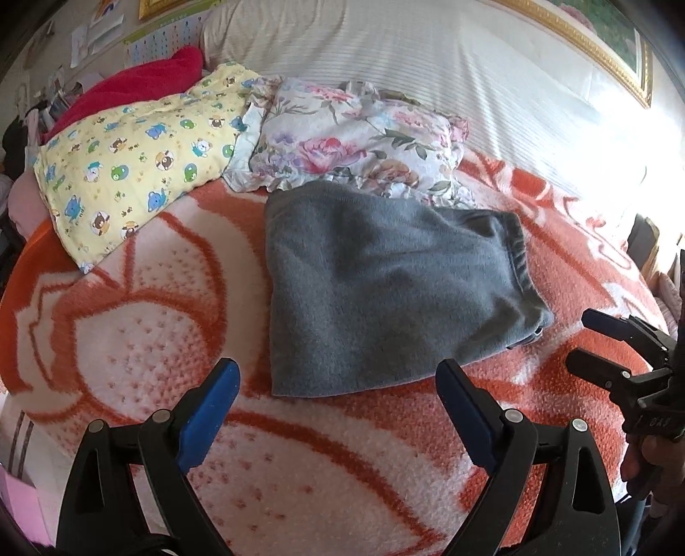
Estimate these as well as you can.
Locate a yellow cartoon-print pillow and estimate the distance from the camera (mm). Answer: (137, 171), 258 mm
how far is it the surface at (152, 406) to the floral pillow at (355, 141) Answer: approximately 464 mm
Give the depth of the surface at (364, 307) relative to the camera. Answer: approximately 224 mm
